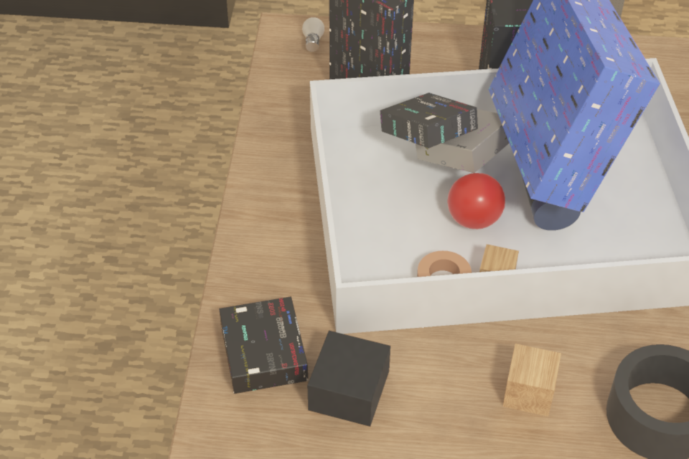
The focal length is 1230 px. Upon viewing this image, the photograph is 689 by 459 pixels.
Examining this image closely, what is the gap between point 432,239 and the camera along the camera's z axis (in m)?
1.334

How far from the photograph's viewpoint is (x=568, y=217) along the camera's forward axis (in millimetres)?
1328

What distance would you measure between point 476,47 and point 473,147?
276 millimetres

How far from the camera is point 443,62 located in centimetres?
152.9

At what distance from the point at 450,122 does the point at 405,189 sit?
10.7 centimetres

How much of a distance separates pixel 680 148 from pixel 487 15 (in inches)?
10.58

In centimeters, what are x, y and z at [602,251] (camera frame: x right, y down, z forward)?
(27.7, 2.3, 132.3)

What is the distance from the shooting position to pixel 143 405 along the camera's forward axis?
2314mm

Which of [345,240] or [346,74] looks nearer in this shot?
[345,240]

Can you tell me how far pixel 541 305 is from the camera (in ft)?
4.110

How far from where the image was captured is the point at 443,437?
1173 mm

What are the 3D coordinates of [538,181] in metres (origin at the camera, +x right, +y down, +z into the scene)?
(0.190, -0.047, 1.212)

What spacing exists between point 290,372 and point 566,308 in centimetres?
29.2

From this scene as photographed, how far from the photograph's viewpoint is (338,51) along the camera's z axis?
1.442 m

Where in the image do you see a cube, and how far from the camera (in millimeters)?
[532, 379], 1164 millimeters

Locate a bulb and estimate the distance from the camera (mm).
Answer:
(313, 33), 1530 mm

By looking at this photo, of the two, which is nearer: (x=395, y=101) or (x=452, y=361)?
(x=452, y=361)

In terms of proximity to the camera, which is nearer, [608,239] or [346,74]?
[608,239]

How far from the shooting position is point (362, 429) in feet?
3.866
